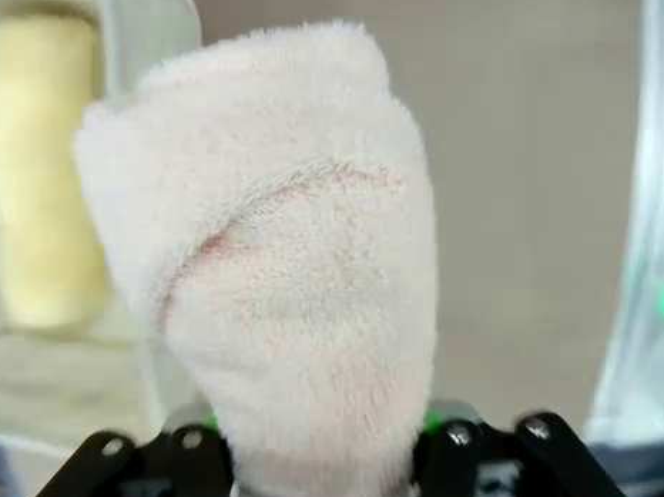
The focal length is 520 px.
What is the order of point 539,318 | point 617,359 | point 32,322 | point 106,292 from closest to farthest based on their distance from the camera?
point 32,322 → point 106,292 → point 539,318 → point 617,359

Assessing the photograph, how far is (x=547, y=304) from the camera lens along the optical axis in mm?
382

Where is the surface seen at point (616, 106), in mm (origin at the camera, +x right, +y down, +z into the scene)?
(211, -102, 332)

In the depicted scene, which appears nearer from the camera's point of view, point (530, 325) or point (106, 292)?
point (106, 292)

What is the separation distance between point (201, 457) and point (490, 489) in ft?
0.214

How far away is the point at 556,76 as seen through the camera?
1.076ft

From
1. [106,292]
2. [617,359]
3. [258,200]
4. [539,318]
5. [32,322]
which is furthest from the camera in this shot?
[617,359]

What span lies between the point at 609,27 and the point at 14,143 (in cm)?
41.7

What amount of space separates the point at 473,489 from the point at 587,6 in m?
0.347

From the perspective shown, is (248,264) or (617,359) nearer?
(248,264)

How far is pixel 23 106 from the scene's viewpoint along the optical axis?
0.909 ft

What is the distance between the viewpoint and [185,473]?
0.095 m

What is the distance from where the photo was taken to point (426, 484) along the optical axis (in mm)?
94

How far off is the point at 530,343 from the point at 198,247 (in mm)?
360

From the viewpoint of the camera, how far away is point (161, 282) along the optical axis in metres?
0.096

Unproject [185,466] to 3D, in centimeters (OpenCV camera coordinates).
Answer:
(-3.0, 4.5, 9.8)

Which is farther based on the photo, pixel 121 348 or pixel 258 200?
pixel 121 348

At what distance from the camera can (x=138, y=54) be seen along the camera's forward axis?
8.80 inches

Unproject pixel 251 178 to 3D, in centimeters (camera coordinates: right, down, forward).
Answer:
(-1.5, -1.3, 9.2)

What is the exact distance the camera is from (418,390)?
0.371 feet

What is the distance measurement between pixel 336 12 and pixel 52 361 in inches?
13.44

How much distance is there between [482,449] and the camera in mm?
106

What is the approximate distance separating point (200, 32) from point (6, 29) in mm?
132
